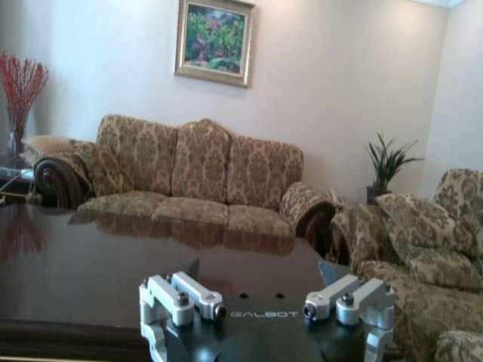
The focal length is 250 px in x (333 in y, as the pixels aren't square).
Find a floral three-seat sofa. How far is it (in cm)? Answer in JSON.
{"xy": [196, 173], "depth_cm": 244.9}
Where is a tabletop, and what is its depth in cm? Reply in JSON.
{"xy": [112, 257], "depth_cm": 101.5}
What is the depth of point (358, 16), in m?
2.739
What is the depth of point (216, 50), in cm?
267.1
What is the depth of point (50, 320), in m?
0.658
